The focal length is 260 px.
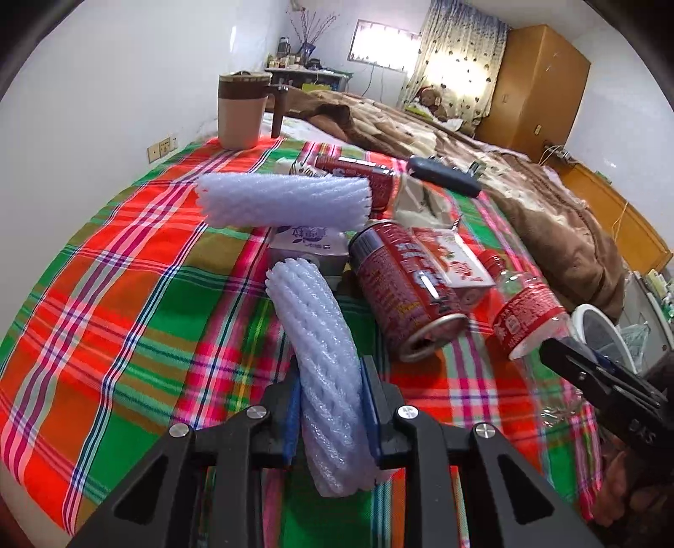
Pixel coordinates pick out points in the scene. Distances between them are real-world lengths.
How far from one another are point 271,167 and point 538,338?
351mm

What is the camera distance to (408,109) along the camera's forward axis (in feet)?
6.228

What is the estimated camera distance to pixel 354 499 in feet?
0.317

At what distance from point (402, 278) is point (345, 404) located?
79mm

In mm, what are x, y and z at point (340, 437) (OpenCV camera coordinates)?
(2, 50, 83)

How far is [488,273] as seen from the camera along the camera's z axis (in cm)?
18.1

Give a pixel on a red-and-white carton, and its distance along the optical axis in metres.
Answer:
(455, 261), 0.184 metres

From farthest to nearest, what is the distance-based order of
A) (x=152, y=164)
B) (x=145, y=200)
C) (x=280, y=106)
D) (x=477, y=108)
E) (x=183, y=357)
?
1. (x=477, y=108)
2. (x=152, y=164)
3. (x=280, y=106)
4. (x=145, y=200)
5. (x=183, y=357)

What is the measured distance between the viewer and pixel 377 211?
0.267 m

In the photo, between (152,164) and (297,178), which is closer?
(297,178)

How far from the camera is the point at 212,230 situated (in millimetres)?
204

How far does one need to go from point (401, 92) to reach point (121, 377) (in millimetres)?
2810

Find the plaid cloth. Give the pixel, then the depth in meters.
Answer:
[127,304], 0.139 meters

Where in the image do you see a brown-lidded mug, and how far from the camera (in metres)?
(240, 111), 0.303 metres

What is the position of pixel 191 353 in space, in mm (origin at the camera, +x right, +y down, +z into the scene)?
(-83, 33, 131)

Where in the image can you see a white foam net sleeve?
(322,363)

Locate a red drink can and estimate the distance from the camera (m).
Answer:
(400, 291), 0.139 m

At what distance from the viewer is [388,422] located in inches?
2.93

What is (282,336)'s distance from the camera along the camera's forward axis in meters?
0.153

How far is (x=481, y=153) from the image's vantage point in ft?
4.039

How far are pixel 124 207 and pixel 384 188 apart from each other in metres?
0.289

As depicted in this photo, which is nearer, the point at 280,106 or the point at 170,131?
the point at 280,106

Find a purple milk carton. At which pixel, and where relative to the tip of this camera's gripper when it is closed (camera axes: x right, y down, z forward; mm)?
(307,245), offset (-16, -66, 26)
